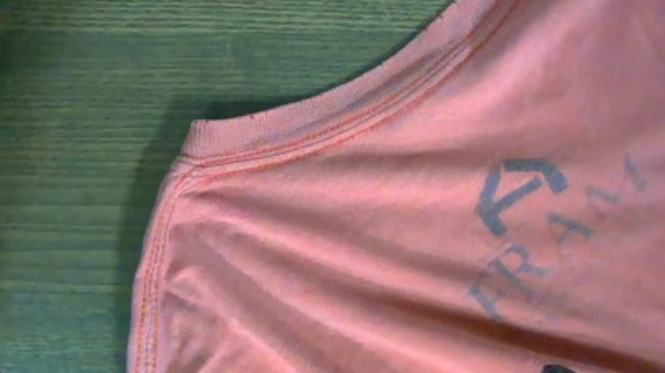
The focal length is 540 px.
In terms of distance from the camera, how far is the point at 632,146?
25.5cm

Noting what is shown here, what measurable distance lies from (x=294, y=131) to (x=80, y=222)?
3.66 inches

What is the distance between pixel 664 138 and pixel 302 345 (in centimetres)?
18.7

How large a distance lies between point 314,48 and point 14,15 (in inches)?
4.72

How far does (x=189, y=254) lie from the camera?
0.211 metres

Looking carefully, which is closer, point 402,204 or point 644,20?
point 402,204

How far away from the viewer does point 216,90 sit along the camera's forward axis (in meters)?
0.217

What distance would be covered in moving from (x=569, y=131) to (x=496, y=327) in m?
0.092

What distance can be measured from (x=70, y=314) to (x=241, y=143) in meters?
0.096

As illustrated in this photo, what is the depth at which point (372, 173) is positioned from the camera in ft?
0.751

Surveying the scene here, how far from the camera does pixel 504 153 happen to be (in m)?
0.242

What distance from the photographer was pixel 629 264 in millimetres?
253

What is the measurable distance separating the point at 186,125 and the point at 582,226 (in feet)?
0.583

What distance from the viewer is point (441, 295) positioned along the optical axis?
0.771 ft

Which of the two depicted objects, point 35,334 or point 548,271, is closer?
point 35,334

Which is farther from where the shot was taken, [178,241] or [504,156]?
[504,156]

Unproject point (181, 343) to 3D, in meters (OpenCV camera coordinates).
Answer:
(-0.061, 0.064, 0.211)

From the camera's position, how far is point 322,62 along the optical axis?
227 millimetres

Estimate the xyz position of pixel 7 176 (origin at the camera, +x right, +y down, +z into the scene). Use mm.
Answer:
(-128, -4, 199)

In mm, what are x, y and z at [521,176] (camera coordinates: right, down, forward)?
(81, -4, 243)

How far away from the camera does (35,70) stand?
202mm
